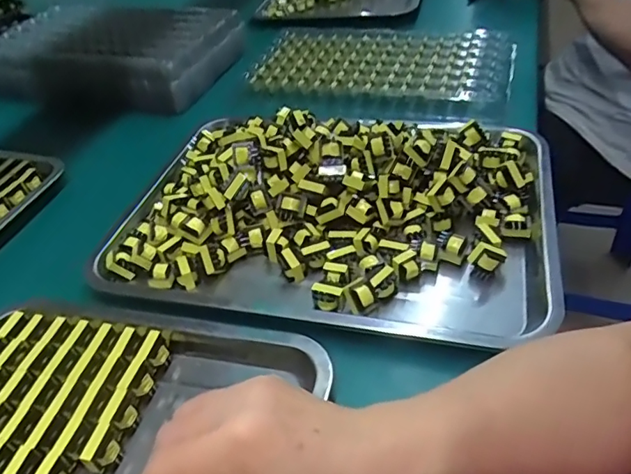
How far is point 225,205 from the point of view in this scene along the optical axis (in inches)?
17.96

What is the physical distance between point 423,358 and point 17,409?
11.05 inches

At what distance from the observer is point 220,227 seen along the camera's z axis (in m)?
0.47

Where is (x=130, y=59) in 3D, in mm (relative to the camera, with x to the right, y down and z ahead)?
(-243, -233, 688)

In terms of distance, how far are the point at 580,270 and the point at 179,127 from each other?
3.483 ft

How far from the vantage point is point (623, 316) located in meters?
1.22

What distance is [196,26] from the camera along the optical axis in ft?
2.52

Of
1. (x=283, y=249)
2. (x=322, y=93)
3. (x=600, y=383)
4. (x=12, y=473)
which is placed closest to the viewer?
(x=600, y=383)

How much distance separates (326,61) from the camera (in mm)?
742

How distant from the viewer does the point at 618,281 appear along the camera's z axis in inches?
51.71

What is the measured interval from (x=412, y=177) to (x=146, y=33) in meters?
0.51

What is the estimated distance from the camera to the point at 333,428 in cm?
22.1

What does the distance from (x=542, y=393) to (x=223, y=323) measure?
228 mm

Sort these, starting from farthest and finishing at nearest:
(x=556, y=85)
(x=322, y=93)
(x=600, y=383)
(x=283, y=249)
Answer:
(x=556, y=85), (x=322, y=93), (x=283, y=249), (x=600, y=383)

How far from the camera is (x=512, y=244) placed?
1.461ft

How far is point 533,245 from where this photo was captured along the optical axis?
44.7 centimetres

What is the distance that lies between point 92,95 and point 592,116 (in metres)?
0.84

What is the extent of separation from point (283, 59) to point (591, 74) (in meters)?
0.57

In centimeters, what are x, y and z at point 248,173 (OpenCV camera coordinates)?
(-6.2, -5.9, 48.1)

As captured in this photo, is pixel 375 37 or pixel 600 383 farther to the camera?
pixel 375 37

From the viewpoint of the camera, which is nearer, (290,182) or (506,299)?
(506,299)

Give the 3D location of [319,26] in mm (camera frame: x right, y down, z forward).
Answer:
(6, -338, 839)
